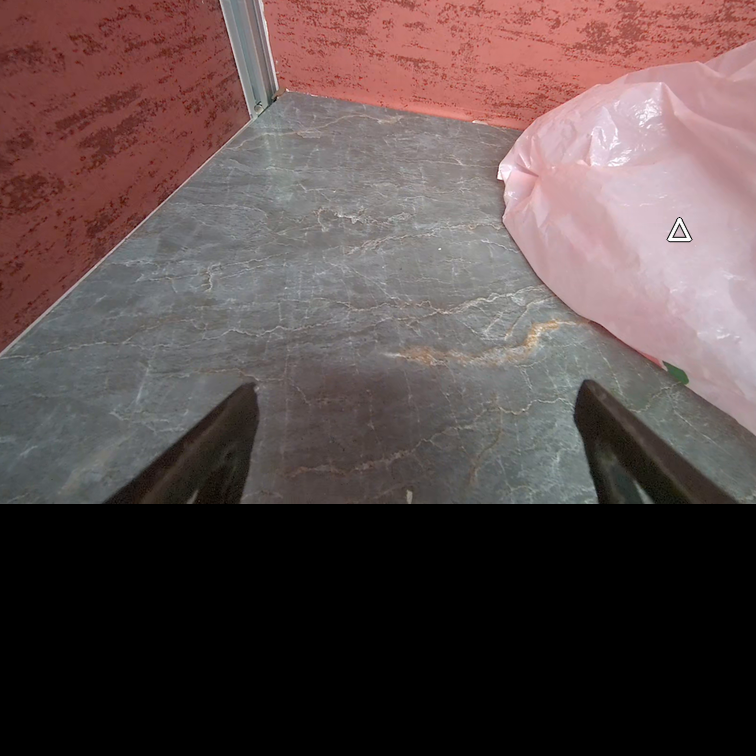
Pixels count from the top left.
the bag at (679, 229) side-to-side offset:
15cm right
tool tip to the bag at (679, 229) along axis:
9cm
